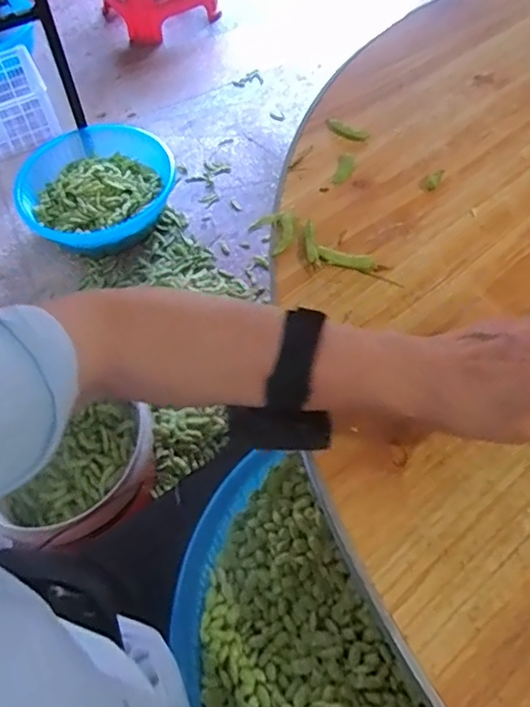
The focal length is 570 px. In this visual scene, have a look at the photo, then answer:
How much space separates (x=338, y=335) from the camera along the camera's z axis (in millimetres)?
364

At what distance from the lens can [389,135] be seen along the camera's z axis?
603 mm

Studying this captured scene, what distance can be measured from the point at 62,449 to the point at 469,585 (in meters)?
0.76

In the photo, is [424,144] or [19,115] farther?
[19,115]

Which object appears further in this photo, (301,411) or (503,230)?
(503,230)

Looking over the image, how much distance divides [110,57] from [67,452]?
5.268 feet

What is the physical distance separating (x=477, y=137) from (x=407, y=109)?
87 millimetres

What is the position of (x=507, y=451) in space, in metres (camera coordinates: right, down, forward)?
(0.172, 0.062, 0.440)

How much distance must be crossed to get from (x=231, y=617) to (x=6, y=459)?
0.33 metres

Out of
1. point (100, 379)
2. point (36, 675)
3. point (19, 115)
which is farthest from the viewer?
point (19, 115)

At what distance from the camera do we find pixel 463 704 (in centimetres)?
37.4

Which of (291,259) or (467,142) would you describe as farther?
(467,142)

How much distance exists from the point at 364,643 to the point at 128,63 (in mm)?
1986

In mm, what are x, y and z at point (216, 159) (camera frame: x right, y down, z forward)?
(-154, -615, 1663)

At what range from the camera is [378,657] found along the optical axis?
52.3 cm

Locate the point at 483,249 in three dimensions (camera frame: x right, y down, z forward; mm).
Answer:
(197, -103, 526)

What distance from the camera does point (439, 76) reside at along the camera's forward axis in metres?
0.65

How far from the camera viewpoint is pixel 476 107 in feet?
2.03

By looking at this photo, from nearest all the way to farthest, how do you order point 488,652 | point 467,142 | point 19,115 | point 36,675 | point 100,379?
point 36,675
point 100,379
point 488,652
point 467,142
point 19,115

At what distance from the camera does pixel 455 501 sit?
0.43 meters

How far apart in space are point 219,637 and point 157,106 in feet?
5.56

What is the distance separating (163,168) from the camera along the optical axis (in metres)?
1.50

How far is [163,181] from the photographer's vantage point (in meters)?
1.48
